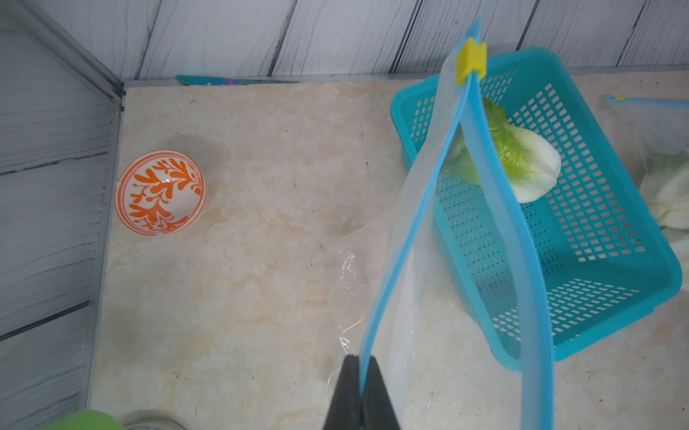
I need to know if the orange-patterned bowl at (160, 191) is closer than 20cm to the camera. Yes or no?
No
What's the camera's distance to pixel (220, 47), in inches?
15.0
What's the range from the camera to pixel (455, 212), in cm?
38.7
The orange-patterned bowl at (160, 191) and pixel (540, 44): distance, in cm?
65.2
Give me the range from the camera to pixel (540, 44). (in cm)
40.7
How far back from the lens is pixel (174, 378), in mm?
325
